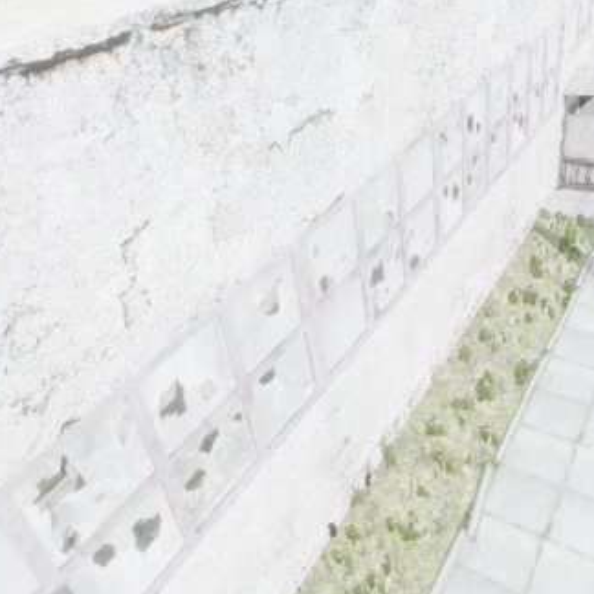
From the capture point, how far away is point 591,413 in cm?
1067

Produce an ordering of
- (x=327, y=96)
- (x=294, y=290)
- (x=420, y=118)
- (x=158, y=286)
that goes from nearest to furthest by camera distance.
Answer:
(x=158, y=286) < (x=327, y=96) < (x=294, y=290) < (x=420, y=118)

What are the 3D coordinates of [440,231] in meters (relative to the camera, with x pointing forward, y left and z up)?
(10.69, -2.65, 1.23)

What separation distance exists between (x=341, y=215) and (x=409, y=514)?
10617 millimetres

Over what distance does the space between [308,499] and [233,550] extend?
1.63 metres

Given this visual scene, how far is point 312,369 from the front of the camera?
26.2 feet

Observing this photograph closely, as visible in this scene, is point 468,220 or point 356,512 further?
point 468,220

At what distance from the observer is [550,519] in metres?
9.17

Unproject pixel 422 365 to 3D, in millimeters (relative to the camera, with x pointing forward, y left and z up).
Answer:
(11285, -2403, -1269)

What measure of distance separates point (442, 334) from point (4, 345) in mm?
9160

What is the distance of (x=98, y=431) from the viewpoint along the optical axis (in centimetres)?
1212

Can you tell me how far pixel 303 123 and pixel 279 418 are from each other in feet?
22.0

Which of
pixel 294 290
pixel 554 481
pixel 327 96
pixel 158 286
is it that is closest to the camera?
pixel 158 286

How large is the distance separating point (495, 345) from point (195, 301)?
27.6 feet

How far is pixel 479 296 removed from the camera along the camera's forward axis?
1338 cm

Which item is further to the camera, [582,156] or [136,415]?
[582,156]

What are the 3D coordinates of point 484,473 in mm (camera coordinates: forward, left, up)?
(9849, -3098, -2870)

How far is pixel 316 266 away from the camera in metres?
16.0

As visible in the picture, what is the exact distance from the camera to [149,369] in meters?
5.47

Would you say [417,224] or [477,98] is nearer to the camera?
[417,224]

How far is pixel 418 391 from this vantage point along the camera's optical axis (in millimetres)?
11415

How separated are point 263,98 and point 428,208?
501 inches

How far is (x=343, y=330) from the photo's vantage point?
13536mm
